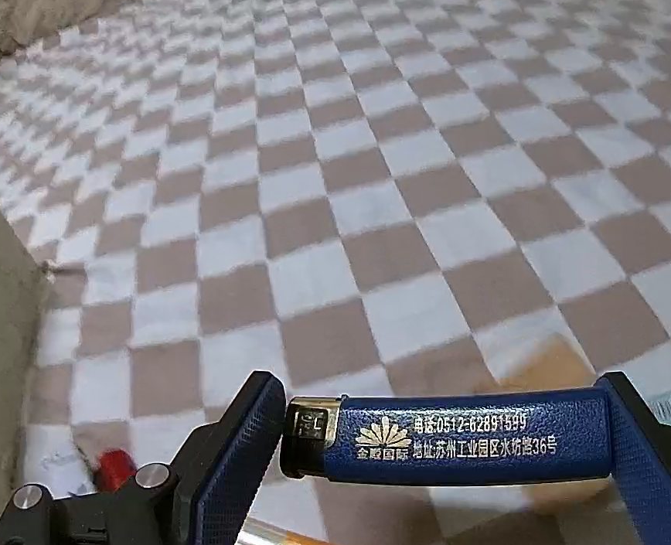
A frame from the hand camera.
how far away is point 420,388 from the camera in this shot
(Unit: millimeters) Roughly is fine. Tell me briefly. Roughly 182 millimeters.
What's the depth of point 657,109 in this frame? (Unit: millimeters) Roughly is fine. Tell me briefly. Roughly 264 millimeters from the viewpoint.
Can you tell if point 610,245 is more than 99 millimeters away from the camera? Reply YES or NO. YES.
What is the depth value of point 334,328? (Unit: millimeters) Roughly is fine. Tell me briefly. Roughly 210 millimeters.
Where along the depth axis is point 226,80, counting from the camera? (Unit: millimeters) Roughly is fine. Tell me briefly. Maybe 408 millimeters.
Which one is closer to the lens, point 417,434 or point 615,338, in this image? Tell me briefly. Pretty sure it's point 417,434.
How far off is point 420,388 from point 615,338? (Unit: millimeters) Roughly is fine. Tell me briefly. Somewhere around 85 millimeters.
